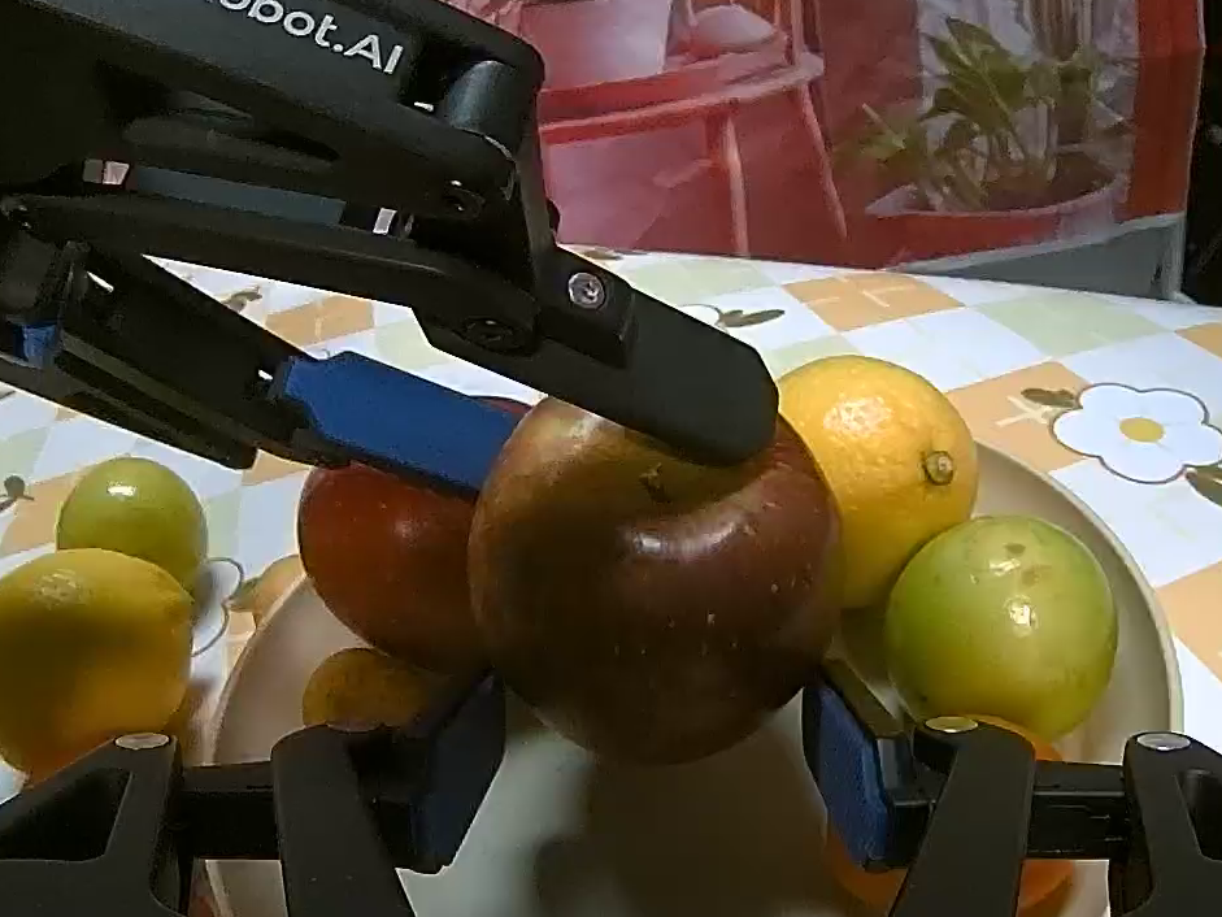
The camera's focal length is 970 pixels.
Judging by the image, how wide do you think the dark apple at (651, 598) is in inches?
2.1 in

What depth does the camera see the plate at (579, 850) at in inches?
6.9 in

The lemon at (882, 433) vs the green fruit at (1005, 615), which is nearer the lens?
the green fruit

